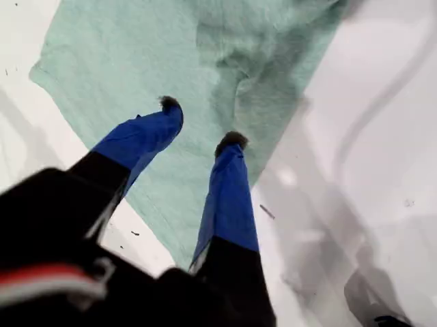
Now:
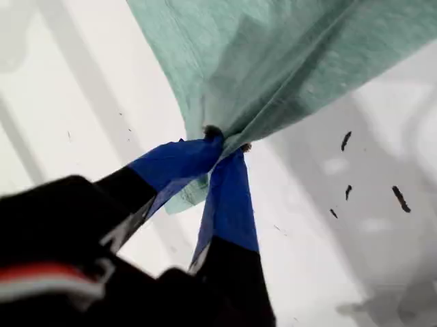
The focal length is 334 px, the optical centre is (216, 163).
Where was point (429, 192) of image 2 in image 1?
[276, 199]
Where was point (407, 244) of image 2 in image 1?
[284, 238]
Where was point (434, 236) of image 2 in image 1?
[293, 226]
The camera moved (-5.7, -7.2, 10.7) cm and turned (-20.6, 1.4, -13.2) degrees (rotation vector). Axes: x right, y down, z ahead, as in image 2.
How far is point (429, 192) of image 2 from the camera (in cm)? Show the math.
Match in image 1: (276, 199)
Lens distortion: small
With the camera's turn undone = (276, 199) rotated by (20.6, -1.4, 13.2) degrees = (273, 90)
Disparity in x = 273 - 429 = -156 px
Pixels from centre = 273 - 216 = 57 px
Depth = (focal length * move right - pixels from centre * move ahead) / disparity = (334 * (-5.7) - 57 * 10.7) / (-156) = (-1903.8 - 609.9) / (-156) = -2513.7 / (-156) = 16.1 cm
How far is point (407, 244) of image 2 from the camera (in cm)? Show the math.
Match in image 1: (284, 238)
Lens distortion: small
With the camera's turn undone = (284, 238) rotated by (20.6, -1.4, 13.2) degrees = (269, 130)
Disparity in x = 269 - 407 = -138 px
Pixels from centre = 269 - 216 = 53 px
Depth = (focal length * move right - pixels from centre * move ahead) / disparity = (334 * (-5.7) - 53 * 10.7) / (-138) = (-1903.8 - 567.1) / (-138) = -2470.9 / (-138) = 17.9 cm
